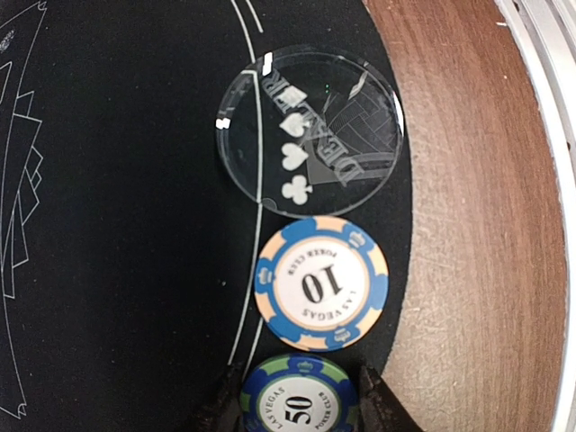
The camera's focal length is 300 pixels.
Q: Is the camera more than 200 millimetres away from the spot at <283, 75>? Write 1 for yes and 0 for no.
A: 0
Q: Is the camera more than 40 millimetres away from the spot at <228, 294>? Write 1 for yes and 0 for no.
A: 1
Q: Is the camera more than 200 millimetres away from the spot at <287, 127>? Write 1 for yes and 0 for no.
A: 0
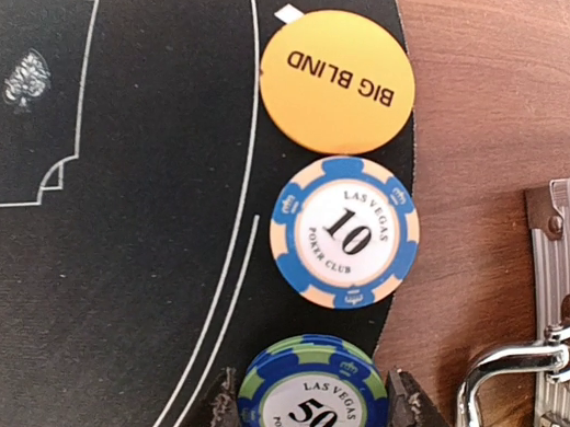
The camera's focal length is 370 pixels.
Q: Is the camera more than 80 millimetres away from the spot at <201, 251>? Write 1 for yes and 0 for no.
A: 1
Q: Is the camera more than 220 millimetres away from the spot at <565, 418>? Write 1 for yes and 0 for no.
A: 0
Q: Is the camera more than 200 millimetres away from the spot at <250, 188>? Write 1 for yes and 0 for no.
A: 0
